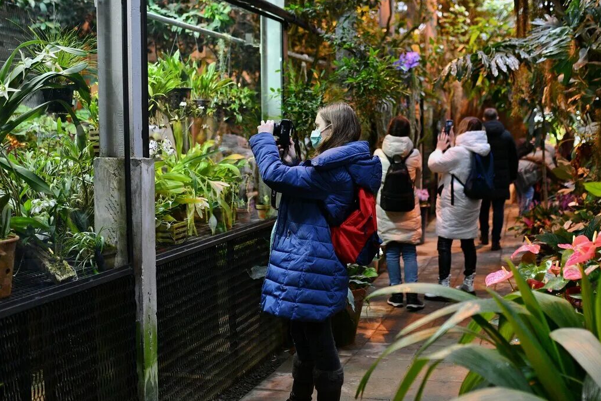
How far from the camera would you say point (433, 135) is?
1182 cm

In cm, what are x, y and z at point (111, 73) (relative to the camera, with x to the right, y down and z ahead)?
(-84, -57, 336)

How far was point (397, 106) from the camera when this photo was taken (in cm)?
764

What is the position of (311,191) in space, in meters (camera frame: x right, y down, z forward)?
(0.05, -0.04, 3.51)

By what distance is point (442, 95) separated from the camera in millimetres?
11464

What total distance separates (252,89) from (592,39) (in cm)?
229

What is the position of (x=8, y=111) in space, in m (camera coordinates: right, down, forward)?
(-1.12, -0.34, 2.88)

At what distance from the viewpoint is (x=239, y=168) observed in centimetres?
496

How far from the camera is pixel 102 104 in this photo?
337cm

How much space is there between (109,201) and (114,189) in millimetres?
56

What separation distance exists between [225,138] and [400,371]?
1.87 meters

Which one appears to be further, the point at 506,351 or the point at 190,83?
the point at 190,83

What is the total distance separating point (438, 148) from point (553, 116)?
1519mm

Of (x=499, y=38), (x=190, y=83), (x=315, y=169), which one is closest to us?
(x=315, y=169)

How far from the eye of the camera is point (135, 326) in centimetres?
333

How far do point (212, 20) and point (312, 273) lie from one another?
207 centimetres

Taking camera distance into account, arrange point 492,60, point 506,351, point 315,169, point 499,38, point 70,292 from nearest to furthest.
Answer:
point 506,351 < point 70,292 < point 315,169 < point 492,60 < point 499,38

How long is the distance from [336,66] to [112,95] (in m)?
3.30

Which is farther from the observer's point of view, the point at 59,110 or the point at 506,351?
the point at 59,110

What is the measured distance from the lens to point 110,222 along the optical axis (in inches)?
131

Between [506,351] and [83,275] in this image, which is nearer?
[506,351]

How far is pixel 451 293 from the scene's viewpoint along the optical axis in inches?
82.2

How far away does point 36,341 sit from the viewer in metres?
2.72
